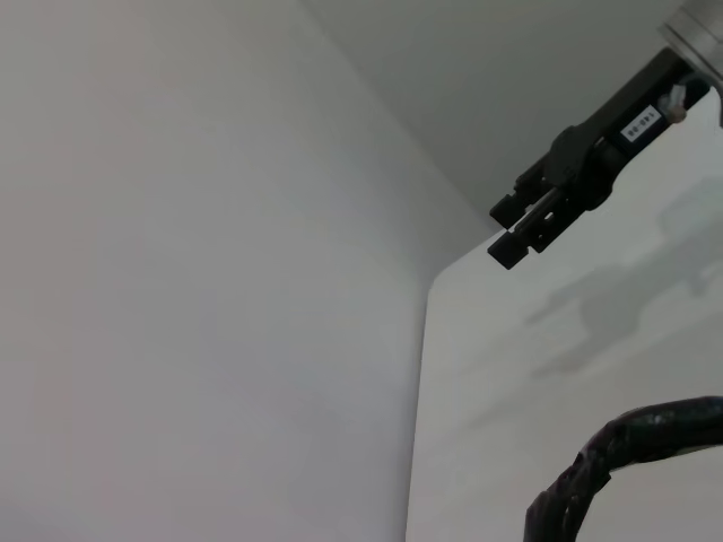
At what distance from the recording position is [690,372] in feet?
1.593

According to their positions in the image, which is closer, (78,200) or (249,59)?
(78,200)

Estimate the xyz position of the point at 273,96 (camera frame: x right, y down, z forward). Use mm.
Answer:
(-93, -207, 804)

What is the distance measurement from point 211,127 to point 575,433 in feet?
1.421

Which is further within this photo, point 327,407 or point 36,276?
point 327,407

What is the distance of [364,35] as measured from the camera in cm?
95.0

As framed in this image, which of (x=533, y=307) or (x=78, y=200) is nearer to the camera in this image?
(x=78, y=200)

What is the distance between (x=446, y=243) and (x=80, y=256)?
24.98 inches

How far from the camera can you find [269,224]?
68.3 centimetres

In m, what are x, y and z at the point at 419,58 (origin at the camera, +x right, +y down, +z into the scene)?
(0.090, -0.298, 0.951)

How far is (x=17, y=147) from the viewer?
47.1 centimetres

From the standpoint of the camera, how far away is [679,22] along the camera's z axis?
341 millimetres

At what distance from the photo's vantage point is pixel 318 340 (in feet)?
2.156

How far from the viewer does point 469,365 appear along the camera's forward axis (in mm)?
699

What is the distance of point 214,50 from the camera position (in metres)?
0.741

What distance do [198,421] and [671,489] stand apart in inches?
12.43

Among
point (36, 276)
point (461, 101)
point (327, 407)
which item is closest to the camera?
point (36, 276)

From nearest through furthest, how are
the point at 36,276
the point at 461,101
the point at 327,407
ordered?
the point at 36,276 < the point at 327,407 < the point at 461,101

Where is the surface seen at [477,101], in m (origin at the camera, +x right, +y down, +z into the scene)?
(0.173, -0.244, 0.971)

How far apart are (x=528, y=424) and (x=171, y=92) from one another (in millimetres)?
438

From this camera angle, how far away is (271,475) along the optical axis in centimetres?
52.5

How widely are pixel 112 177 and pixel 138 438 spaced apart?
8.18 inches
